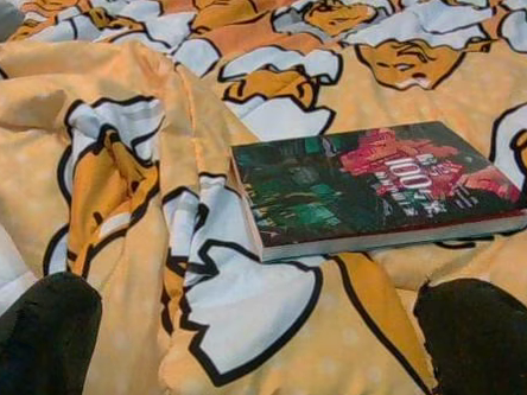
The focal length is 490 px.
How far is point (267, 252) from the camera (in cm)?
31.8
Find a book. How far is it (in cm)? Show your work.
Location: (357, 191)
Opposite edges: (247, 204), (501, 173)
Apparent size = √((501 - 247)² + (204 - 173)²) = 256 px
Real size ≈ 19.3 cm
Depth = focal length · real size / apparent size = 490 · 19.3 / 256 = 36.9 cm
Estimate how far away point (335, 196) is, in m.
0.356
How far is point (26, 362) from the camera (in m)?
0.070
